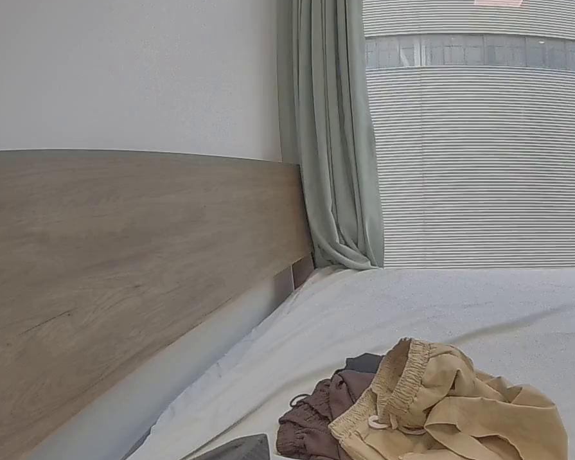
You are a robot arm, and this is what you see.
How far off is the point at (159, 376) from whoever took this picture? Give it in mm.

Around 701 mm.

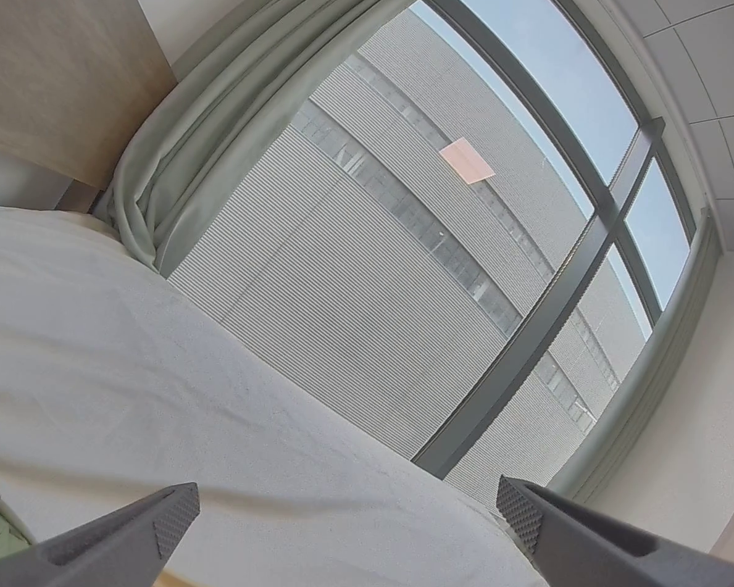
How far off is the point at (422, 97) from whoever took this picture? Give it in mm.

Around 1168 mm.

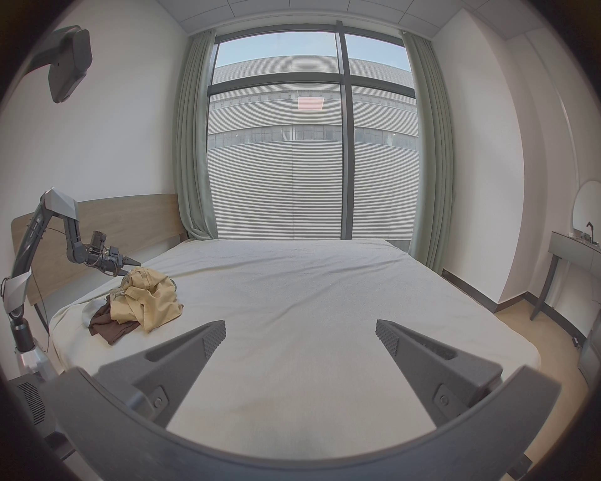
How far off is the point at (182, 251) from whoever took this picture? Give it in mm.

Around 1120 mm.

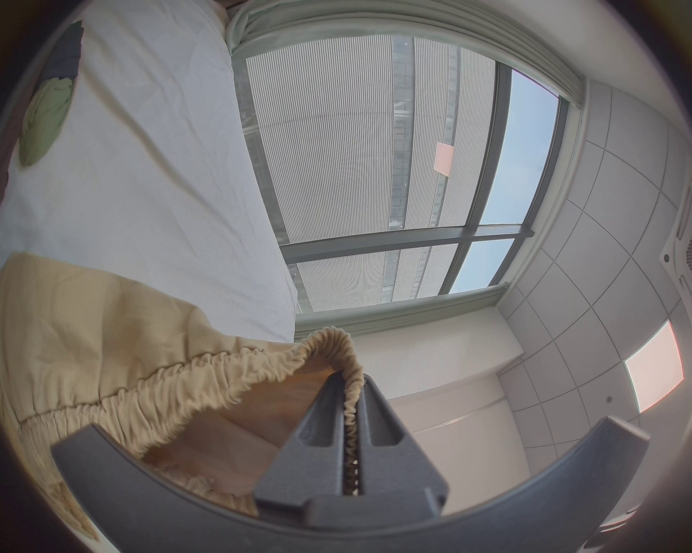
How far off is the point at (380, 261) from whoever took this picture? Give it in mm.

Around 1532 mm.

